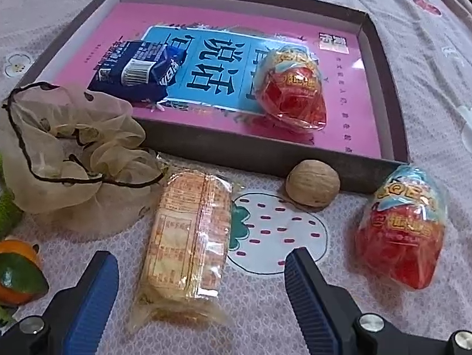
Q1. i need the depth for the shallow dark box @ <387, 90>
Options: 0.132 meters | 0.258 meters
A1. 0.258 meters

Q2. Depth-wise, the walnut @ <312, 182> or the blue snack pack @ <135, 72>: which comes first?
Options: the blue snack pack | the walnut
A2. the walnut

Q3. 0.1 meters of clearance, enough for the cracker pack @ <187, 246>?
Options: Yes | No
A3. Yes

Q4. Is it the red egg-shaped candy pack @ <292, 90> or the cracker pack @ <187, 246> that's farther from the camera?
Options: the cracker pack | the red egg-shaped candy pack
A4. the red egg-shaped candy pack

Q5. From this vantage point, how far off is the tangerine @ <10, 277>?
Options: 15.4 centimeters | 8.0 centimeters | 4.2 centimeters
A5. 15.4 centimeters

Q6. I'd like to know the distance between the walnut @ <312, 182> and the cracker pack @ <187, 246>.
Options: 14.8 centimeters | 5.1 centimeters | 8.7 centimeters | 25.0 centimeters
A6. 8.7 centimeters

